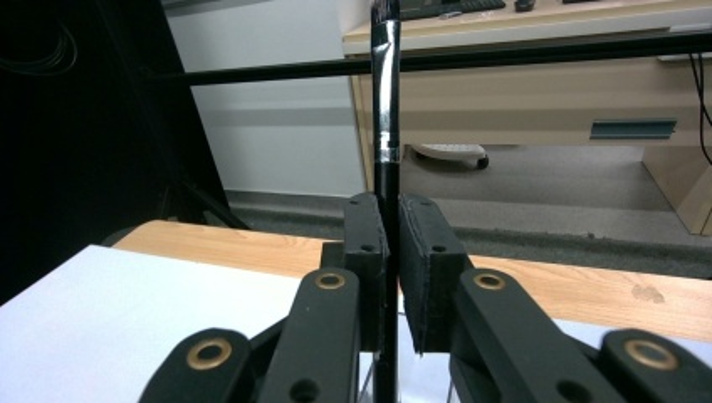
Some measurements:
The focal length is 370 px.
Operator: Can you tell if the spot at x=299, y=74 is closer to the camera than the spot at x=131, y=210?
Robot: Yes.
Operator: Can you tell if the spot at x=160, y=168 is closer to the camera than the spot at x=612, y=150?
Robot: Yes.
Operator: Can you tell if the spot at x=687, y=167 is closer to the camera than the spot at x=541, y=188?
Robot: Yes.
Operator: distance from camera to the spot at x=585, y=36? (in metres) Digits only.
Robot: 1.01
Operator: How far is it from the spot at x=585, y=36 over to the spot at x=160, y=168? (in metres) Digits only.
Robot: 1.52
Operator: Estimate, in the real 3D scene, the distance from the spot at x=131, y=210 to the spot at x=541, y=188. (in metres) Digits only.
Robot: 1.73
